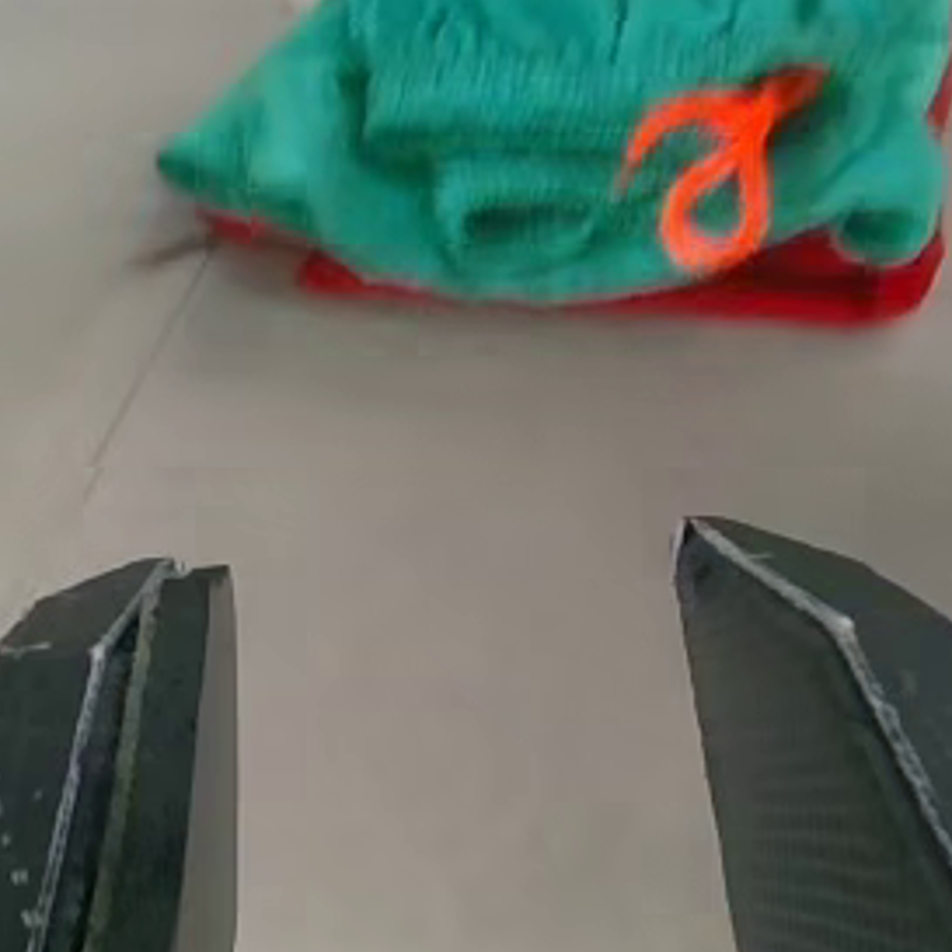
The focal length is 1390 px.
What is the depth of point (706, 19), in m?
0.366
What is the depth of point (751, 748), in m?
0.084
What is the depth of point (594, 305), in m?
0.404
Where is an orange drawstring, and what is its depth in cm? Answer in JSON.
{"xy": [737, 120], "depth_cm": 36.2}
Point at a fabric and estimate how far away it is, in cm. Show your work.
Position in the image: (441, 120)
Endpoints: (296, 28), (943, 71)
Apparent span = √((943 - 296)² + (71 - 28)²) = 648 px
True span ≈ 18.1 cm
Distance = focal length × true span / apparent span = 1390 × 18.1 / 648 = 38.8 cm
